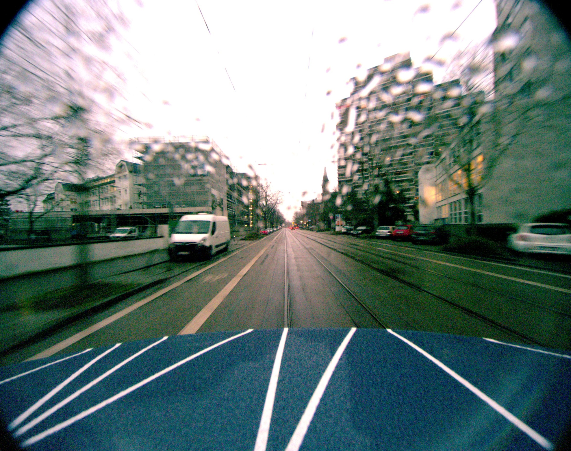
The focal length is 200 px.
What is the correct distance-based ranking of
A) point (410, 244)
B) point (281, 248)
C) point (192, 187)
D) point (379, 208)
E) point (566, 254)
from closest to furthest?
point (566, 254) → point (281, 248) → point (410, 244) → point (379, 208) → point (192, 187)

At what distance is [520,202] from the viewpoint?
56.2ft

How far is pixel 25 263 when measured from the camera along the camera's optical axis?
6.84 meters

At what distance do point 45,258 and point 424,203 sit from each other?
44.2 m

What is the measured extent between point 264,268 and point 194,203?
41250 millimetres

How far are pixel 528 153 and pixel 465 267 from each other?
18255 millimetres

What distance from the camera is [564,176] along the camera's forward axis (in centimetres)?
1603

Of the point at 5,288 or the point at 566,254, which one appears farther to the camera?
the point at 566,254

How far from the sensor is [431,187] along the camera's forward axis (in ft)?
115

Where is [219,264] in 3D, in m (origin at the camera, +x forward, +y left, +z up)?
(9.57, 3.23, -1.77)

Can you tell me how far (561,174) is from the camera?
52.8 ft

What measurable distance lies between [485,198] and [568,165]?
5433mm

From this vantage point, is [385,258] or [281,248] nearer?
[385,258]

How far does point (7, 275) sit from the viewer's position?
6.38m

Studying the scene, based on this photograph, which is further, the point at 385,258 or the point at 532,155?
the point at 532,155

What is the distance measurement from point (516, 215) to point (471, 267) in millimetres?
16471

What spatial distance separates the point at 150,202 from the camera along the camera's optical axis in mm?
44182

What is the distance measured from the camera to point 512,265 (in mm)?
7651

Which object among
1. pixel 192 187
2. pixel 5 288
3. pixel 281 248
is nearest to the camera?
pixel 5 288

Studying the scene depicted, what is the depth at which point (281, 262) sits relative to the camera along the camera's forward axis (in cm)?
930

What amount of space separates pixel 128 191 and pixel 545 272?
68.4m

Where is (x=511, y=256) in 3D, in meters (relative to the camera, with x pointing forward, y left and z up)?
(9.61, -10.79, -1.40)

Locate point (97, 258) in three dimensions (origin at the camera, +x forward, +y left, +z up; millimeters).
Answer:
(9431, 8900, -1459)
